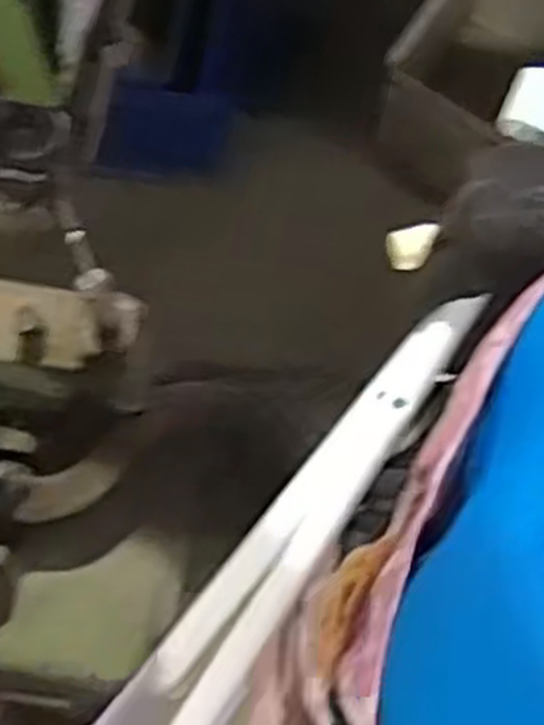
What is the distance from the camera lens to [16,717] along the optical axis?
4.538 feet

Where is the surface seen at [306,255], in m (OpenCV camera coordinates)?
(0.061, -0.187, 1.778)

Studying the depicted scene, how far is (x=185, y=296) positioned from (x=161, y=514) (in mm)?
511

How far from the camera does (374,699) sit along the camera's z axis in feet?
0.910

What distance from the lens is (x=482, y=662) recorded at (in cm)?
25.5

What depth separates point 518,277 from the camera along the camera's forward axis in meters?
0.446

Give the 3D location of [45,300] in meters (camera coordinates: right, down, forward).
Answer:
(-0.130, -0.037, 0.596)

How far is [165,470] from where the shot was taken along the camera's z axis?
1374 mm

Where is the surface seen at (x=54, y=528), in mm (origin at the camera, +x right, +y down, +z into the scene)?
(-276, 207, 1368)

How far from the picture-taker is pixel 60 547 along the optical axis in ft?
4.544

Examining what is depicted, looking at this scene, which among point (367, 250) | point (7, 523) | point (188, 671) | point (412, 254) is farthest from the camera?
point (367, 250)

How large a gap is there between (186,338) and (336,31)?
65.5cm

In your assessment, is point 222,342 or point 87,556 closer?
point 87,556

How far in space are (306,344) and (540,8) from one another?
72.0 centimetres

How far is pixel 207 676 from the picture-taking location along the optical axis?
1.457 feet

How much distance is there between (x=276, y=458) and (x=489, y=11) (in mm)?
841

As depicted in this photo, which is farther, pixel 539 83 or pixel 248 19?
pixel 248 19

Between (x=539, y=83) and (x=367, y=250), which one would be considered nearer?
(x=539, y=83)

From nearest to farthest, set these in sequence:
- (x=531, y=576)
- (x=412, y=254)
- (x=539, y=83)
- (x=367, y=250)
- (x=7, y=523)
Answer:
(x=531, y=576)
(x=539, y=83)
(x=412, y=254)
(x=7, y=523)
(x=367, y=250)

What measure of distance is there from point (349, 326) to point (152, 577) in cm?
64.4

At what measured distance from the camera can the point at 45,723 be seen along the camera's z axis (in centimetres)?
138.8

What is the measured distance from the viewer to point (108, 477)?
1.353 metres

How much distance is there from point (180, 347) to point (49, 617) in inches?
23.27
